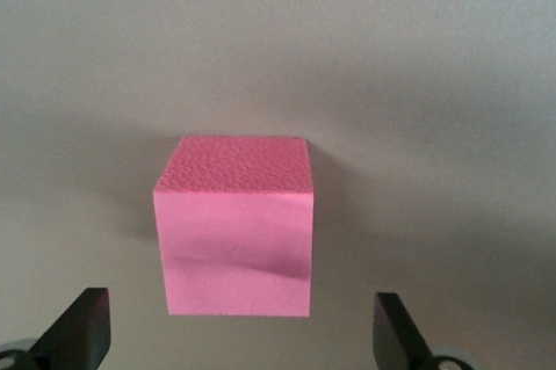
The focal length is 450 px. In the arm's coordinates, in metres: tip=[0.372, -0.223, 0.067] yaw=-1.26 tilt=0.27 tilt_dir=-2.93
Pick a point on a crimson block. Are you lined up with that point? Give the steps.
Crimson block: at (235, 226)
Where the gripper would land: (245, 283)
Offset right in the picture ≈ -0.003 m
Offset up in the picture ≈ 0.026 m
Picture right, in the arm's axes = (cos(yaw), sin(yaw)) = (cos(-1.26), sin(-1.26)) = (0.306, -0.952)
Picture up, in the arm's axes = (-sin(yaw), cos(yaw)) = (0.952, 0.306)
Move = offset right × picture right + offset up × picture up = -0.003 × (0.306, -0.952) + 0.026 × (0.952, 0.306) = (0.024, 0.011) m
New position = tip + move = (0.372, -0.223) + (0.024, 0.011) = (0.396, -0.212) m
Distance to move = √(0.024² + 0.011²) = 0.026 m
Lined up (within 0.02 m)? 0.026 ≥ 0.02, so no
